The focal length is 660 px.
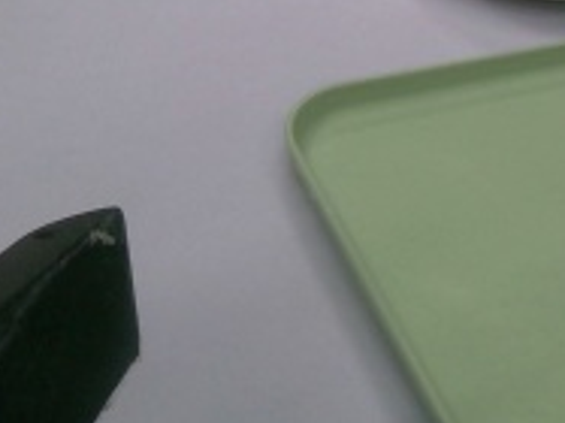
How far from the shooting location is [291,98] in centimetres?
28.4

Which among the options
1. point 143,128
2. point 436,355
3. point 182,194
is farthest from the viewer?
point 143,128

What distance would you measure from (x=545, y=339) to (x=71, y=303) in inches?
6.00

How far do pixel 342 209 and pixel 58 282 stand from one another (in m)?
0.158

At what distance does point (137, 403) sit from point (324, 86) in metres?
0.163

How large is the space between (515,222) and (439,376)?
7.1 centimetres

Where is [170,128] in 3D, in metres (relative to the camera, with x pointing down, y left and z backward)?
(-0.033, 0.043, -0.269)

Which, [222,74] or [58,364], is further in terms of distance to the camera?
[222,74]

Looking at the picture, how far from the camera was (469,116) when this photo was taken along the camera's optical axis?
268 mm

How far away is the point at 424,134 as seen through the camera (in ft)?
0.850

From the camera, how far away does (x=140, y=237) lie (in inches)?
8.93

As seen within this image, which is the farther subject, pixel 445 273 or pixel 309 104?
pixel 309 104

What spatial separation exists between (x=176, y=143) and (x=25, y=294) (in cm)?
19.3

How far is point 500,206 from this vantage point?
0.229 m

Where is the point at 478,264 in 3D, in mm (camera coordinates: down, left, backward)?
(17, -65, -210)

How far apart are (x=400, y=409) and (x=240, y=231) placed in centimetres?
8.3

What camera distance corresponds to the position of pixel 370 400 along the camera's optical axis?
0.595 ft

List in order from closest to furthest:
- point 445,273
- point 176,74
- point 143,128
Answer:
1. point 445,273
2. point 143,128
3. point 176,74

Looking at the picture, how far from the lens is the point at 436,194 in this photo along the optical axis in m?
0.233

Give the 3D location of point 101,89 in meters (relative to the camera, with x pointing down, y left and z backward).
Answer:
(-0.052, 0.076, -0.291)

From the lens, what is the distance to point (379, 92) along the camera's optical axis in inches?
10.70

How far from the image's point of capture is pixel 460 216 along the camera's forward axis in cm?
22.6

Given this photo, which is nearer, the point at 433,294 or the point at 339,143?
the point at 433,294
